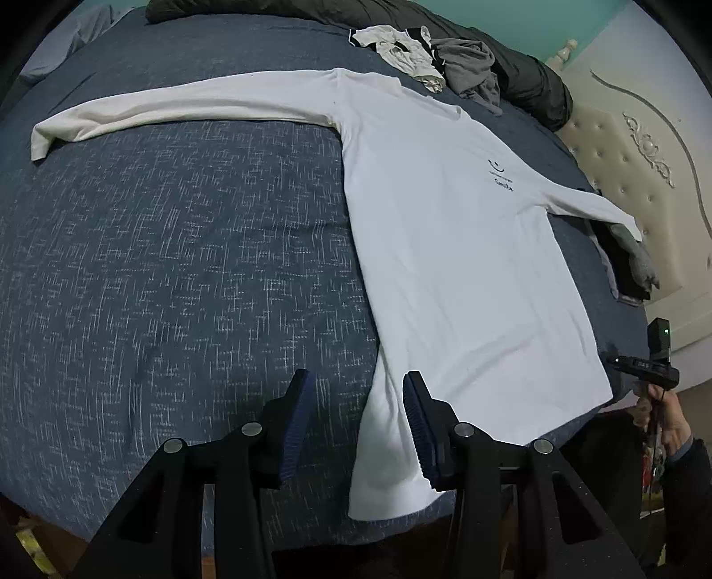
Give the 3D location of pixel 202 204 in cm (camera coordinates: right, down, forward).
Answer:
(-13.3, -9.0, 20.6)

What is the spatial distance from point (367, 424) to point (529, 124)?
3.855 feet

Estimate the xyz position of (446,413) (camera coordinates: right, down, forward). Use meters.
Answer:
(0.032, 0.037, 0.088)

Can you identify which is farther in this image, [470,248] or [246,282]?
[470,248]

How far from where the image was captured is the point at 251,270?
0.20 metres

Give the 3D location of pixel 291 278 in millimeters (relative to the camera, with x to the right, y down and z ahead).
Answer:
(-50, -23, 215)

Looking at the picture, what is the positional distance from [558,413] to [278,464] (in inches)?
14.26

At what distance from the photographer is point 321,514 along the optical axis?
0.15m

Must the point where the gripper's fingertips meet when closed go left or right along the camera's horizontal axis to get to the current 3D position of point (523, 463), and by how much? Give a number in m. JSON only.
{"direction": "right", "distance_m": 0.051}

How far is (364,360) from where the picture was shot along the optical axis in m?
0.21

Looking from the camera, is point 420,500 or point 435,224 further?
point 435,224

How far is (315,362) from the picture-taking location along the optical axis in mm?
195

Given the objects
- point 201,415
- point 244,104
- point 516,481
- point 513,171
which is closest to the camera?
point 516,481

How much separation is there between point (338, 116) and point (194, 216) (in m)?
0.23

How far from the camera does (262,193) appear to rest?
0.774ft

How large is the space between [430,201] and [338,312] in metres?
0.19

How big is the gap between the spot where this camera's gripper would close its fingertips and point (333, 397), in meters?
0.07

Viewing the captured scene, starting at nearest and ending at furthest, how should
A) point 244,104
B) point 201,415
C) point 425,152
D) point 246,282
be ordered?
point 201,415, point 246,282, point 244,104, point 425,152

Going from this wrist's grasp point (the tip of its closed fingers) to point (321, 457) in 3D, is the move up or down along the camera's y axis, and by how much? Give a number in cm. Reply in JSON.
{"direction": "down", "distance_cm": 6.8}

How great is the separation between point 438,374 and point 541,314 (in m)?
0.22

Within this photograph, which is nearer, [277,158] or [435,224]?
[277,158]

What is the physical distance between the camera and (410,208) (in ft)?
0.95

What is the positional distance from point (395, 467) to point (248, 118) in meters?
0.38

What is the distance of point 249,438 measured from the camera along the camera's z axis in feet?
0.23

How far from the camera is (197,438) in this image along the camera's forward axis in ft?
0.47

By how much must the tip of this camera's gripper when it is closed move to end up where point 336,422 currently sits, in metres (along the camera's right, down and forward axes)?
(-0.012, 0.047, 0.054)

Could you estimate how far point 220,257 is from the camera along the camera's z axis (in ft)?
0.65
